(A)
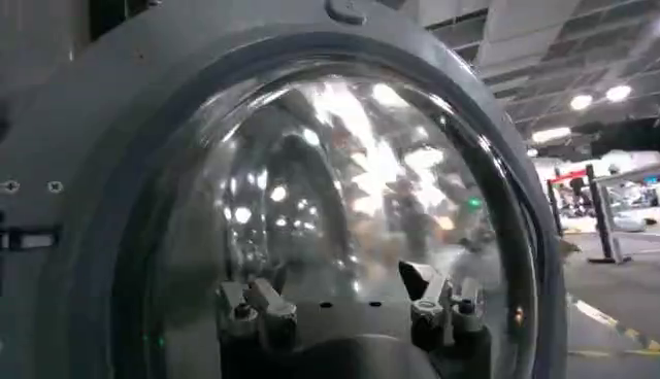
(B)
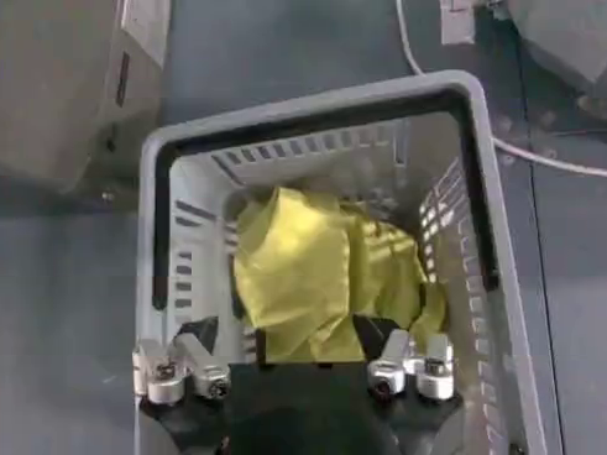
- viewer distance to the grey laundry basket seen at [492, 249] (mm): 271
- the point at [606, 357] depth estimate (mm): 413
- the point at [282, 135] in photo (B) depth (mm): 329
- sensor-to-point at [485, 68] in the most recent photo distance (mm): 485
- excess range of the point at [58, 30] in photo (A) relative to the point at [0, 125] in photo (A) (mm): 51
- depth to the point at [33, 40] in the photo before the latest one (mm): 256
